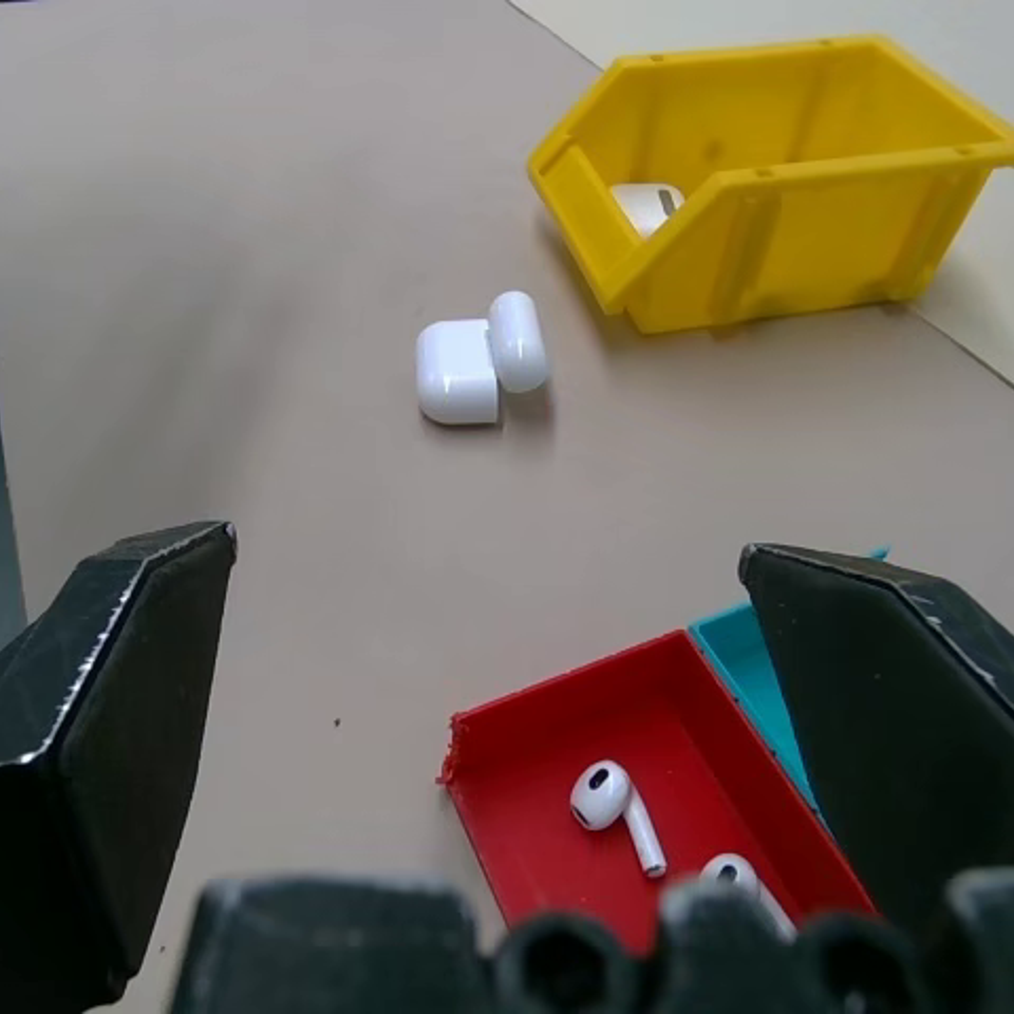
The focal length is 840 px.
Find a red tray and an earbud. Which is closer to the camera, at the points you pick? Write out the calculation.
Red tray: pixel (647, 708), depth ≈ 24.7 cm
Earbud: pixel (605, 793), depth ≈ 22.2 cm
Depths: 22.2 < 24.7
Closer: earbud
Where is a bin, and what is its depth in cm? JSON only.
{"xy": [839, 138], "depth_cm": 40.6}
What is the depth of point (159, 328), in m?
0.38
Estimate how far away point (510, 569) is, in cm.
28.3
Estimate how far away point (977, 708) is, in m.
0.06
